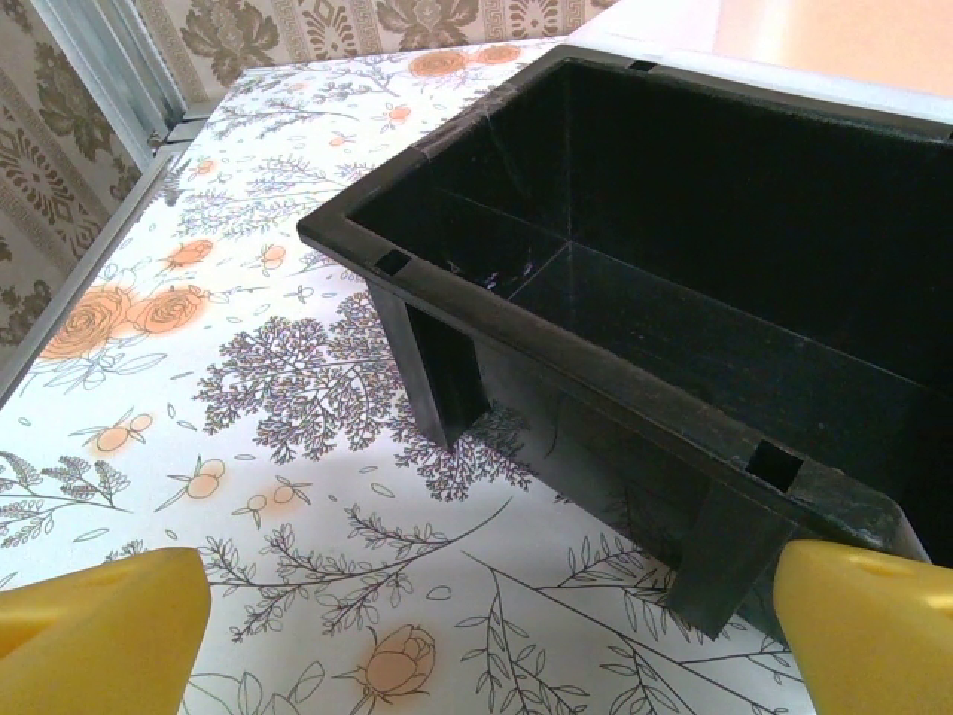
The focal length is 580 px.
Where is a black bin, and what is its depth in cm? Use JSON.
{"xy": [687, 268], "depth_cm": 21.6}
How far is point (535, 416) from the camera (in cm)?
15.5
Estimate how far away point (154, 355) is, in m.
0.240
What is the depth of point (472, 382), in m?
0.167
